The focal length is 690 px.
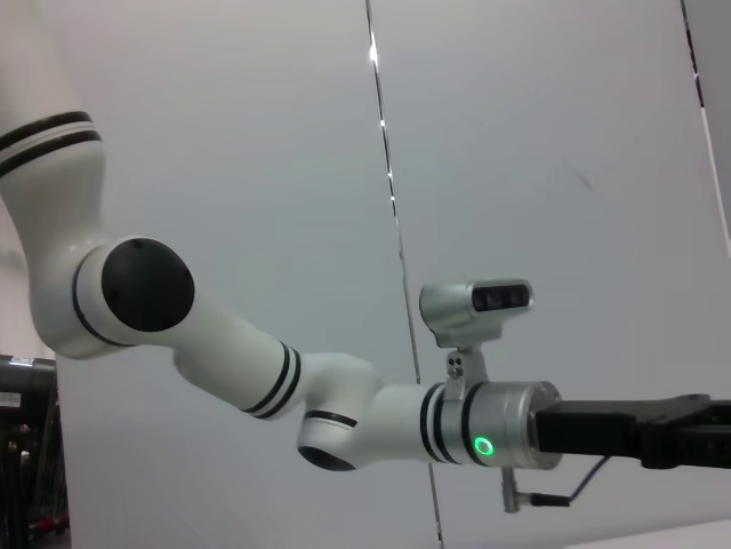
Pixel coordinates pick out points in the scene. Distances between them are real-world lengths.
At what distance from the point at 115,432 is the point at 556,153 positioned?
2.065 feet

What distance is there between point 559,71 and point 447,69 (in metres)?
0.143

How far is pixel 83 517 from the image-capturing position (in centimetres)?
79.3

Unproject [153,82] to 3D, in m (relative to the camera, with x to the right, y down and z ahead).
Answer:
(-0.268, -0.236, 0.852)

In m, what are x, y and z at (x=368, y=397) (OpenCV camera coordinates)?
(-0.004, 0.095, 0.540)

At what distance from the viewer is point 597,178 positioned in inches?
34.43

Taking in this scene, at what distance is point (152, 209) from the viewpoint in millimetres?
836

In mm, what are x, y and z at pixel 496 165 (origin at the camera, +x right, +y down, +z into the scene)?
(154, -139, 869)

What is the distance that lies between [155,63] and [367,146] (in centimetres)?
27.7

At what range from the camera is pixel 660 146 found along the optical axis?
884mm

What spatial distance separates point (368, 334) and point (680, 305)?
1.279ft

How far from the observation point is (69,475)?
31.19 inches

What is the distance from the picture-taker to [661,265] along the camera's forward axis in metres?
0.869

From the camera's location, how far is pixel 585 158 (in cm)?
87.6

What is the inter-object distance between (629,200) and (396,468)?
44.0 centimetres

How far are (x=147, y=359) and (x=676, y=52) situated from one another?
2.511 feet

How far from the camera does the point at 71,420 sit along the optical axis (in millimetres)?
802

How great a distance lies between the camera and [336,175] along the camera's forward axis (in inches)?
33.69
